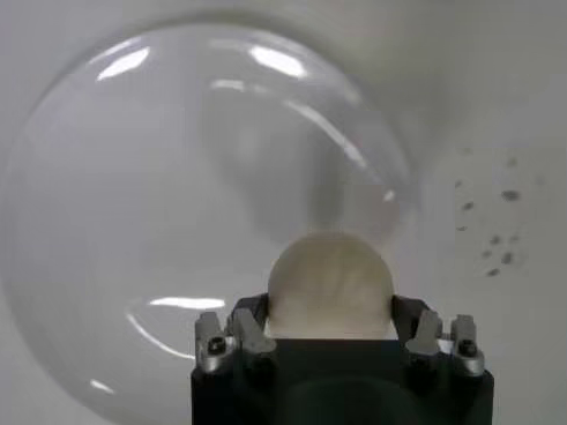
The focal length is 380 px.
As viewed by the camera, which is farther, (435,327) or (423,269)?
(423,269)

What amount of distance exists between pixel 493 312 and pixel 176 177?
0.30 m

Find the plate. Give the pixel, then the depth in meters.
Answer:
(122, 207), 0.313 meters

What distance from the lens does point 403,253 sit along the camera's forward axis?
313 mm

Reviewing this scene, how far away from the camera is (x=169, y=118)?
30.8 cm

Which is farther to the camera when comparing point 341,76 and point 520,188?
point 520,188

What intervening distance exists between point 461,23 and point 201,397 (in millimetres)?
349

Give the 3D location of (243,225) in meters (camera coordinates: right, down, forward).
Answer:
(-0.033, 0.011, 0.318)

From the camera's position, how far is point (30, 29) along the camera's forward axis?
312mm

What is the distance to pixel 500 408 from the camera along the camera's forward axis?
1.101 feet

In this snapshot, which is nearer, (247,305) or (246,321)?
(246,321)

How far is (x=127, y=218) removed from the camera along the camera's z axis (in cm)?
31.4

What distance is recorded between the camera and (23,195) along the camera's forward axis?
0.965 feet

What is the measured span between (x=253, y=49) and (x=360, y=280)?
0.629 feet

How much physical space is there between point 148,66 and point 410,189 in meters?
0.23

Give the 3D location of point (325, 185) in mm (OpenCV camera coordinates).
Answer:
(35, -23, 315)

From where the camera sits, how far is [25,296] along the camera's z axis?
11.71 inches

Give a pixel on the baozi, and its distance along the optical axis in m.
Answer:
[328,285], 0.218 m

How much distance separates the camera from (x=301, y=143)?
31.2 centimetres
